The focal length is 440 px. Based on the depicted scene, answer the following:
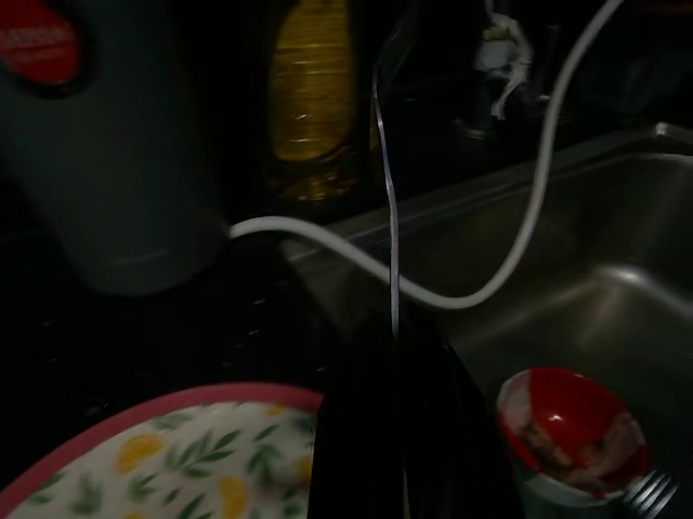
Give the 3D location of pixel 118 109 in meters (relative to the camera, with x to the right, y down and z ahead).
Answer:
(-0.116, -0.073, 0.217)

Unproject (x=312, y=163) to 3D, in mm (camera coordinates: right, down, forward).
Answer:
(-34, -81, 382)

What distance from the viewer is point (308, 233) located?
13.84 inches

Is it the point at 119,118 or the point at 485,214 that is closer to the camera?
the point at 119,118

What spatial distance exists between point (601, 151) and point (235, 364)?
19.01 inches

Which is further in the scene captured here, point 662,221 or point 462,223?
point 662,221

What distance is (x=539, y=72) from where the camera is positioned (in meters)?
0.399

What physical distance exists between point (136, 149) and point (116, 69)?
41 millimetres

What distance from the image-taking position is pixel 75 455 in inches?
7.58

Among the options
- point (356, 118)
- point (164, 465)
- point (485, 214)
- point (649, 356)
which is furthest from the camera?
point (649, 356)

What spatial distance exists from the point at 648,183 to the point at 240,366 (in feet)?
1.760

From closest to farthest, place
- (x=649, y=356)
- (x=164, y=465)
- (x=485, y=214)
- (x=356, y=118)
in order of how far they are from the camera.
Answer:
(x=164, y=465), (x=356, y=118), (x=485, y=214), (x=649, y=356)

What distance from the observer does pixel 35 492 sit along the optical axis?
184 mm

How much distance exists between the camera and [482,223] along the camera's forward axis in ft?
1.500

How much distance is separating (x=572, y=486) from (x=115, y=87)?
47.0 centimetres

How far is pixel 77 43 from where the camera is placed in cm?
19.2

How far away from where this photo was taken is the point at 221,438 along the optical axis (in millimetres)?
204

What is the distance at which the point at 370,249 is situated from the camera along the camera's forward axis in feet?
1.270

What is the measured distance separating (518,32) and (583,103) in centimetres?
20.8

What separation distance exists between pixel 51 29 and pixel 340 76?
0.679ft

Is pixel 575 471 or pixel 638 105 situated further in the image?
pixel 638 105

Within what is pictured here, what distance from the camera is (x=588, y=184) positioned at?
1.696 feet

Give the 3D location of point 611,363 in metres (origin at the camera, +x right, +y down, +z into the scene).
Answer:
(0.313, 0.129, 0.531)
